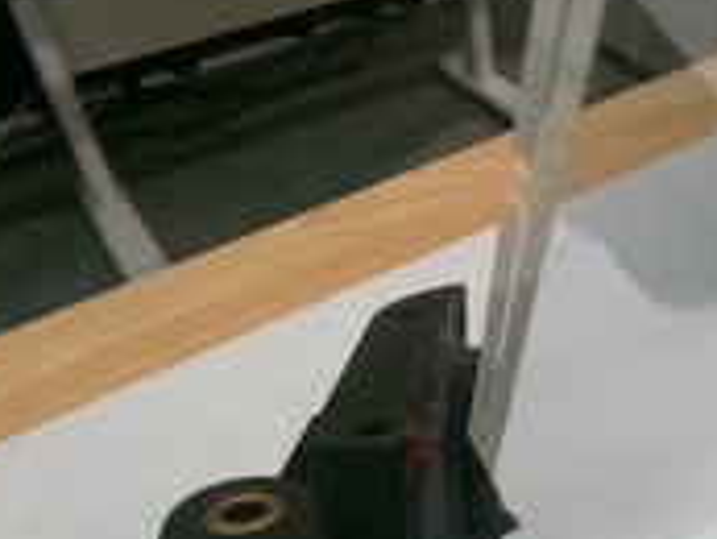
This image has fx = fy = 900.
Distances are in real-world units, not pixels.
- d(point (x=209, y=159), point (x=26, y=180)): 34 centimetres.
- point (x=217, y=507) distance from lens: 7 centimetres.
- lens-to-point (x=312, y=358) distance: 29 centimetres.
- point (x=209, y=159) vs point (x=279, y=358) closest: Point (x=279, y=358).
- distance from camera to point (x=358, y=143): 186 centimetres.
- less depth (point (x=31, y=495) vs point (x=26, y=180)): Point (x=31, y=495).
